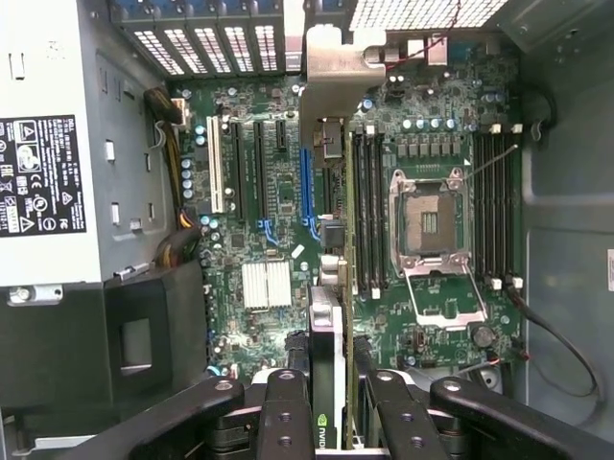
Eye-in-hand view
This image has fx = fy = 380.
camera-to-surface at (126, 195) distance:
25.1 cm
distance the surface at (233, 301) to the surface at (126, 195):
14.9 cm
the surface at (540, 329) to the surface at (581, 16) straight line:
25.3 cm
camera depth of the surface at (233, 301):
35.8 cm
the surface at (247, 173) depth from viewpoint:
35.1 cm
